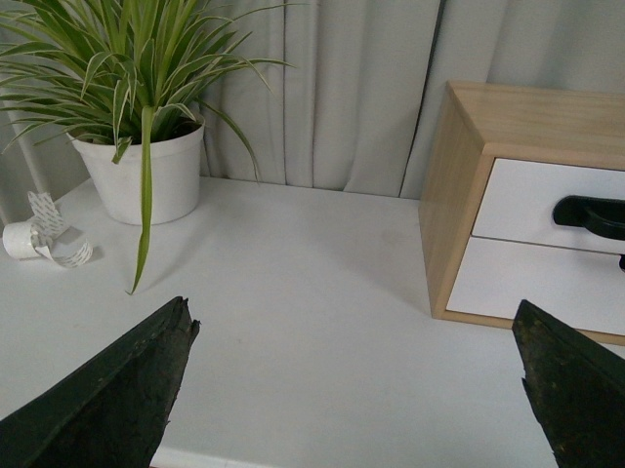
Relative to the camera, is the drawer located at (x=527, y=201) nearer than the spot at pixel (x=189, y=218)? yes
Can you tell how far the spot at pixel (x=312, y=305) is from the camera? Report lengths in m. approx. 0.46 metres
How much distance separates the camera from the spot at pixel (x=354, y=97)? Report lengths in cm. approx. 60 centimetres
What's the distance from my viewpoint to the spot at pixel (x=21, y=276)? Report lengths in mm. approx. 474 millimetres
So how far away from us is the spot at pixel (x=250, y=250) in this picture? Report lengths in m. approx. 0.55 metres
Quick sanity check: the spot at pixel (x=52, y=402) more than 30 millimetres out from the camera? yes
